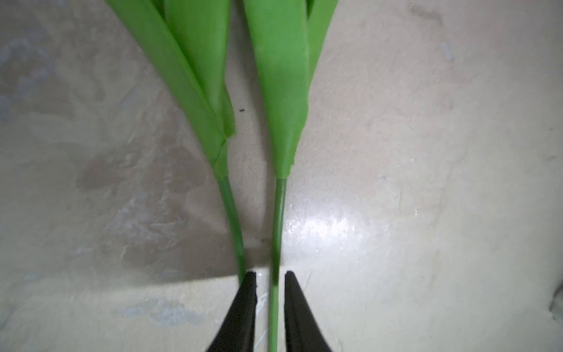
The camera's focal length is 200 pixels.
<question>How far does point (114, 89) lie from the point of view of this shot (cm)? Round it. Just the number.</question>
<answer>7</answer>
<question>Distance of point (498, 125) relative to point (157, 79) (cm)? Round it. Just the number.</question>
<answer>17</answer>
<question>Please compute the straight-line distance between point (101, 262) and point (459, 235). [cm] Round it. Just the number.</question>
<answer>20</answer>
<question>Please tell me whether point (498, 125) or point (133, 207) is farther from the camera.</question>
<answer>point (498, 125)</answer>
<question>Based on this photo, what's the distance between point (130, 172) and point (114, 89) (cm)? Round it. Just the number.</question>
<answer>3</answer>
